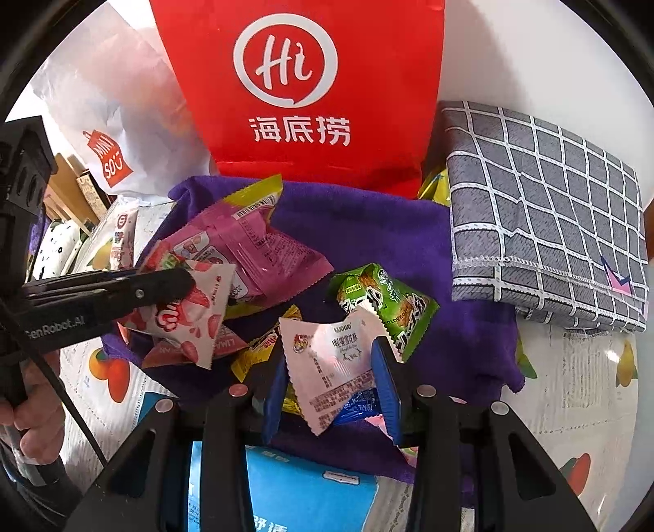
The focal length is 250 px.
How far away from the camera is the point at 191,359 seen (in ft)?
0.43

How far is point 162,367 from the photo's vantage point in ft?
0.51

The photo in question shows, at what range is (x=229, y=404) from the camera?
0.07 metres

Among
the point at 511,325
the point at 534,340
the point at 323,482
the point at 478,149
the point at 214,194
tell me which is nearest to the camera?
the point at 323,482

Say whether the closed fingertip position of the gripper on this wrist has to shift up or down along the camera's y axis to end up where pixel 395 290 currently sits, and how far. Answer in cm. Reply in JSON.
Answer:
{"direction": "up", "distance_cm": 2.9}

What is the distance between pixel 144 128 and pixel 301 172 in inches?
7.59

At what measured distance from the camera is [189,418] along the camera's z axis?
0.212ft

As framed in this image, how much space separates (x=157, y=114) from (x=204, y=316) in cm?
23.7

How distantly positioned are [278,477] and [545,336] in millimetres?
241

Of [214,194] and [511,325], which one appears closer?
[511,325]

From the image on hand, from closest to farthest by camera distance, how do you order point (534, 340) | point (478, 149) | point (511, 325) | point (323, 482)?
point (323, 482), point (511, 325), point (534, 340), point (478, 149)

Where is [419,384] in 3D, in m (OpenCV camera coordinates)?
(0.032, 0.039, 0.083)

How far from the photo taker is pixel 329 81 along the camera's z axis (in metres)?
0.14

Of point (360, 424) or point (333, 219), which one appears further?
point (333, 219)

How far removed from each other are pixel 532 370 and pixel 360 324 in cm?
17.4

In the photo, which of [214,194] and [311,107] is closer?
[311,107]

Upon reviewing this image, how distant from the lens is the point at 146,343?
0.17 metres

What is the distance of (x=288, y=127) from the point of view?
0.19 meters

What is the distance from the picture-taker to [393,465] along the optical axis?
4.63 inches

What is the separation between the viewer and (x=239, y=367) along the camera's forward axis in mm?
152

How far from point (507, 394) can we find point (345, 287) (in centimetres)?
16.0

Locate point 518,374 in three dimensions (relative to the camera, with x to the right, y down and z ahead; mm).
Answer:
(126, 64, 126)

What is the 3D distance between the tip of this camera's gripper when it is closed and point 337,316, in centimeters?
6.3

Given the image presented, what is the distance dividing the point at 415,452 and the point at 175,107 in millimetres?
392

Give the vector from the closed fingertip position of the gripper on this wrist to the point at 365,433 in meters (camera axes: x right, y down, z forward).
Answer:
(0.021, 0.067, 0.016)

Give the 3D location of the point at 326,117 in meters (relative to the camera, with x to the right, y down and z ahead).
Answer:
(-0.005, -0.127, 0.170)

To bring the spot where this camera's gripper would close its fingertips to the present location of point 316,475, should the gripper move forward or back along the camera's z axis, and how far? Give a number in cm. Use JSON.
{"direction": "back", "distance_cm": 3.0}
